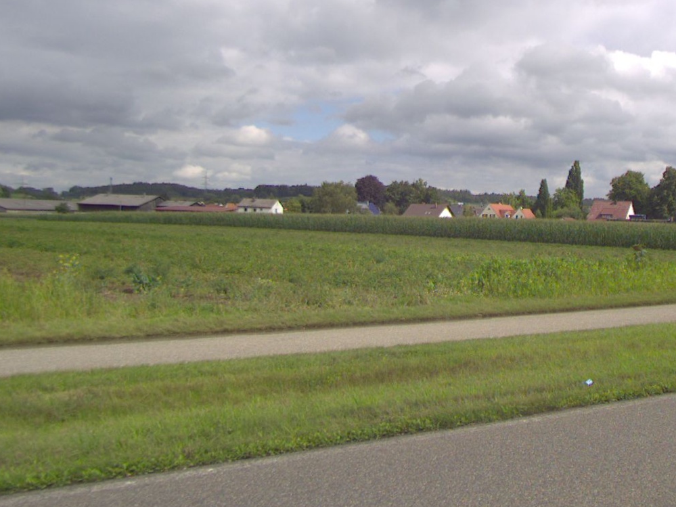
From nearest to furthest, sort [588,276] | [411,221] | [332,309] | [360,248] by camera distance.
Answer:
[332,309] → [588,276] → [360,248] → [411,221]

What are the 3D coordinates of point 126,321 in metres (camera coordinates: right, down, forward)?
(-3.24, 1.01, 11.04)

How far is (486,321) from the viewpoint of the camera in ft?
38.4

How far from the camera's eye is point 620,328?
1038 cm

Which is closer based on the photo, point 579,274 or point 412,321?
point 412,321

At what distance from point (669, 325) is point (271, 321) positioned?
666 cm

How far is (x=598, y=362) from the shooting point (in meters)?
7.59

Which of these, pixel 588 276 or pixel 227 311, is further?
pixel 588 276

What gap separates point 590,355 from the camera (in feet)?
27.4

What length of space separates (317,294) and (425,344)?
4.71 meters

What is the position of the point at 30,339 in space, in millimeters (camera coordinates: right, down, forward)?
(-4249, 1148, 10119)

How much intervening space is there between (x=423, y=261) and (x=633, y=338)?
19.2 m

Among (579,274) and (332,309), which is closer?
(332,309)

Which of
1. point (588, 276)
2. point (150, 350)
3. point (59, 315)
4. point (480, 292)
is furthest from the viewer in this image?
point (588, 276)

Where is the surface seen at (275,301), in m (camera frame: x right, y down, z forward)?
(-1.12, 0.85, 12.71)

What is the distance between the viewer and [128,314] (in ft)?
37.9

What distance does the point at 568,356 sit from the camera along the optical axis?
27.9 feet

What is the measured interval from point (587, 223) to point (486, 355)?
62464 mm

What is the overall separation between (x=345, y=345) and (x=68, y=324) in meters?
4.54

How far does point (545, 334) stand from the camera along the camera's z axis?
32.2 ft

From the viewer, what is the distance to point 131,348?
9.26m

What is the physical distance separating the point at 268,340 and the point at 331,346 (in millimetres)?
1281

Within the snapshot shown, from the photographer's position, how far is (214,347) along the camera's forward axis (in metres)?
9.24
